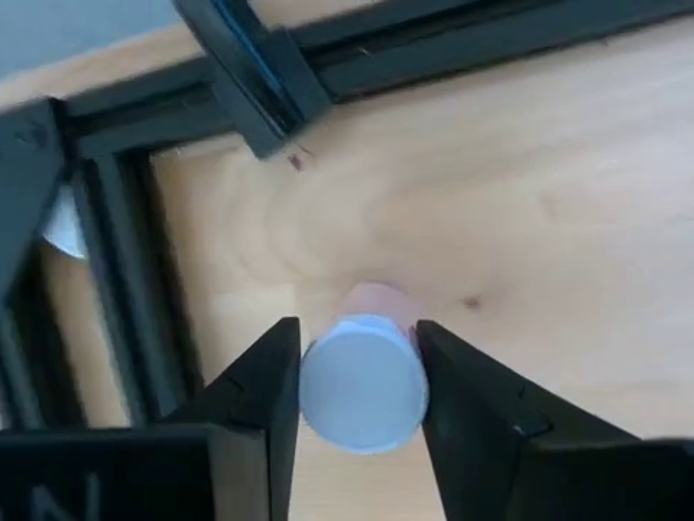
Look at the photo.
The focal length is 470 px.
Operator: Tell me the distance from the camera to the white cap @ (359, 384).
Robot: approx. 90 mm
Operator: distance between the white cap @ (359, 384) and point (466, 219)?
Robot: approx. 71 mm
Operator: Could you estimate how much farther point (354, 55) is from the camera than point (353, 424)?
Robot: approx. 32 mm
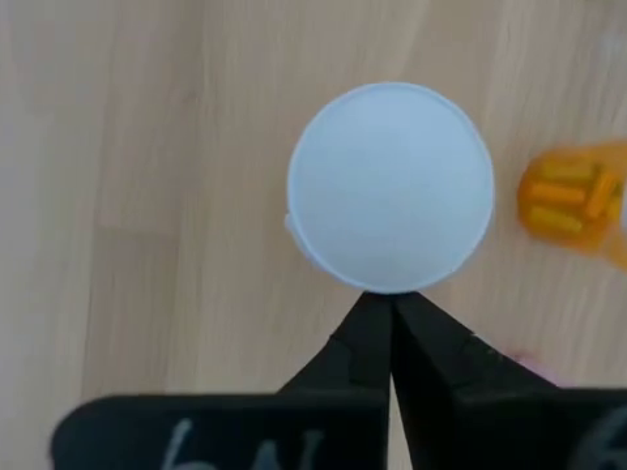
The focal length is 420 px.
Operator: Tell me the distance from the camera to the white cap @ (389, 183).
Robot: approx. 89 mm
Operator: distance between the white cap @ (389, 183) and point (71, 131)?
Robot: approx. 163 mm
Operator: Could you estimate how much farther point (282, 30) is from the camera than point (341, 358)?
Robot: approx. 79 mm
